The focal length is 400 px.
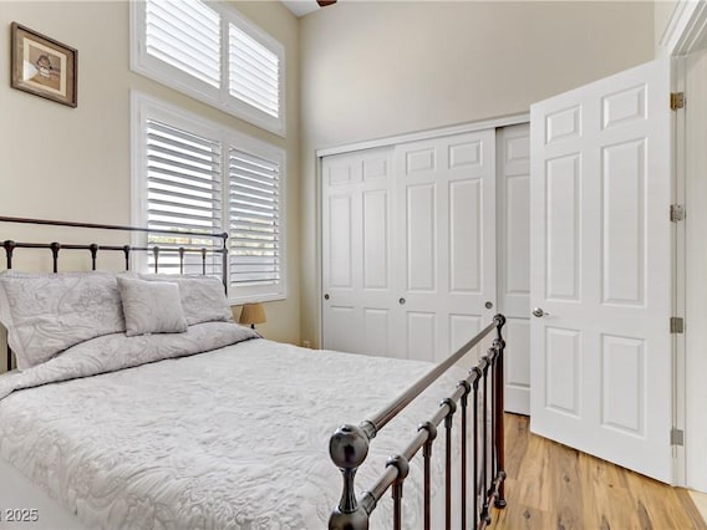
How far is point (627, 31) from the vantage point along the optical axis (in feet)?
8.66

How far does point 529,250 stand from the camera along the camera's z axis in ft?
9.75

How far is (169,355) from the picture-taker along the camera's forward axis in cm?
207

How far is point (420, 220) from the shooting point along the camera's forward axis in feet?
11.4

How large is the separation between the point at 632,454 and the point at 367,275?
2.34 meters

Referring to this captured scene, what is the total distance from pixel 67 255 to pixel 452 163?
9.05ft

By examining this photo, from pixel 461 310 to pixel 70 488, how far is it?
276cm

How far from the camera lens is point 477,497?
1.49 metres

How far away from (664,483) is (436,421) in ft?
6.39

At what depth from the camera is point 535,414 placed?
2.68 m

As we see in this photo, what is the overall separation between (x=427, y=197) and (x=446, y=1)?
1.62 meters

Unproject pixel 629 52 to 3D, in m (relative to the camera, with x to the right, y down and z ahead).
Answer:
(1.86, -1.43, 2.64)

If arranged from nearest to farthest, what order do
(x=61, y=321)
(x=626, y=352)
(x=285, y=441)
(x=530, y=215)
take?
(x=285, y=441)
(x=61, y=321)
(x=626, y=352)
(x=530, y=215)

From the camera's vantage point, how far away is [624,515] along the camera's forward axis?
5.95ft

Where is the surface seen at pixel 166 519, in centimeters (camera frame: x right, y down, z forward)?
(-40, 54, 87)

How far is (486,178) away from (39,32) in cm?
296

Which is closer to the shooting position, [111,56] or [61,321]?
[61,321]

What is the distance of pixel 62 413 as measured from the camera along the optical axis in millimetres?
1333

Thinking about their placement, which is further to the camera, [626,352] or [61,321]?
[626,352]

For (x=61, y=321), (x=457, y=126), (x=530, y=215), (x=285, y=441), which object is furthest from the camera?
(x=457, y=126)

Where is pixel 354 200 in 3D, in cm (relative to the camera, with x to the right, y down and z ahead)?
(1, -62, 387)

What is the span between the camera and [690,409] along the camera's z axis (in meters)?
2.03
